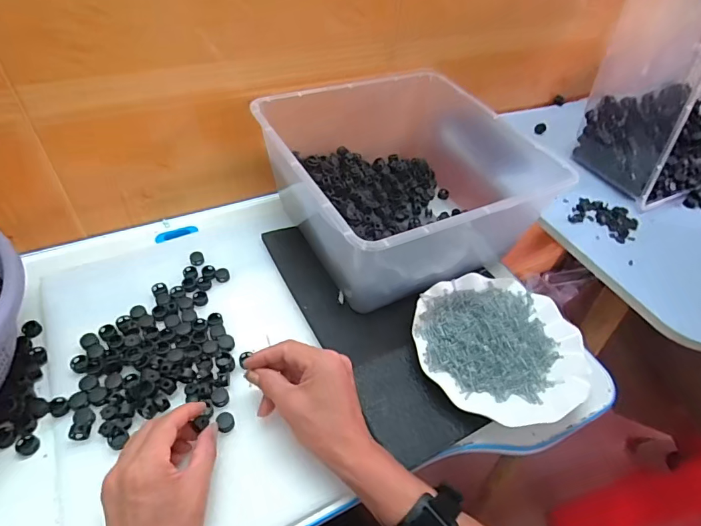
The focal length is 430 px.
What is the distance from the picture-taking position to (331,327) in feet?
1.627

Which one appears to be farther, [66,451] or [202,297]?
[202,297]

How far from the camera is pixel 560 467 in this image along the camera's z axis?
1.059m

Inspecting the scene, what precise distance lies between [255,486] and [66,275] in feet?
1.135

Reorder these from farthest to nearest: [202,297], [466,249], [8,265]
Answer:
[466,249] → [202,297] → [8,265]

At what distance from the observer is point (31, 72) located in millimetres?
435

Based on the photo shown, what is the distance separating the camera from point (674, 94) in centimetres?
70.3

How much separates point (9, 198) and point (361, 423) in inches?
19.06

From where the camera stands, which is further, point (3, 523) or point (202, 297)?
point (202, 297)

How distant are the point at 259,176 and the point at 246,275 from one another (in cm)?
15.9

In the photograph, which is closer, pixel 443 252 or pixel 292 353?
pixel 292 353

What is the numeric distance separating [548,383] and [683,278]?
0.246 m

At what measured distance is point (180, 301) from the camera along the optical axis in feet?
1.635

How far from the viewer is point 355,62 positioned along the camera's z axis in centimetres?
59.7

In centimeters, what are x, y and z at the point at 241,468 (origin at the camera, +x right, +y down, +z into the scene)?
(-9.9, 18.8, 39.7)

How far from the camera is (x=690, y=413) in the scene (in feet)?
2.253

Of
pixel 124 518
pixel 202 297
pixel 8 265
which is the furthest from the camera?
pixel 202 297

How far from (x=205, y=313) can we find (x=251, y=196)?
208mm

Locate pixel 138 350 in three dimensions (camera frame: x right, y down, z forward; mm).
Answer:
(-221, 91, 451)

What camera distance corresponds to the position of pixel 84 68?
0.453 meters

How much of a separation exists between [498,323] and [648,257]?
0.796 ft

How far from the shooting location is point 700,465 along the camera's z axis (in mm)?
821

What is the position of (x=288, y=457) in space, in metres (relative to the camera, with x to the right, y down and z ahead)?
(-0.058, 0.184, 0.409)
